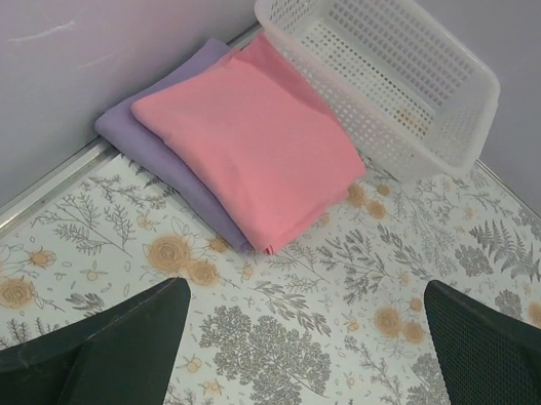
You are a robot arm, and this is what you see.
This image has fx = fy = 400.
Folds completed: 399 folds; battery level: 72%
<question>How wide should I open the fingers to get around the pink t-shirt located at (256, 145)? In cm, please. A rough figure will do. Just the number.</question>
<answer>23</answer>
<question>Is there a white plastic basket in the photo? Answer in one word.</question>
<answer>Yes</answer>
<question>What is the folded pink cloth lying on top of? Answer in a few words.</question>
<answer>A folded purple cloth</answer>
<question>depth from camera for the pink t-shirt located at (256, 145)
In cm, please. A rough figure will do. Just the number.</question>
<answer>47</answer>
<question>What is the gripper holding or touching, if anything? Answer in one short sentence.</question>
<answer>The gripper is not holding or touching anything.</answer>
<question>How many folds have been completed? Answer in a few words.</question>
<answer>399 folds</answer>
